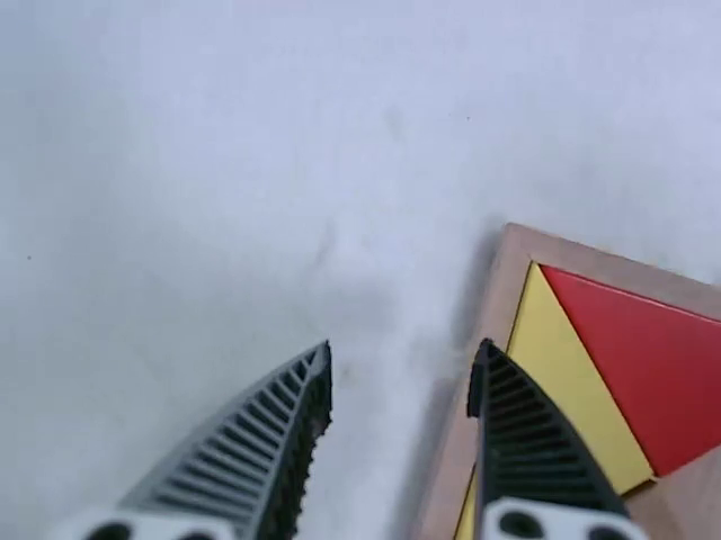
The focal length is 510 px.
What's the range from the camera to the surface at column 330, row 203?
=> About 0.162 metres
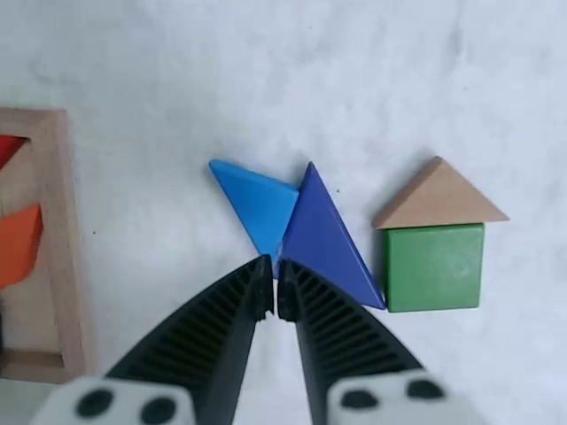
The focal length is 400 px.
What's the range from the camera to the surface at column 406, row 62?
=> About 0.136 metres
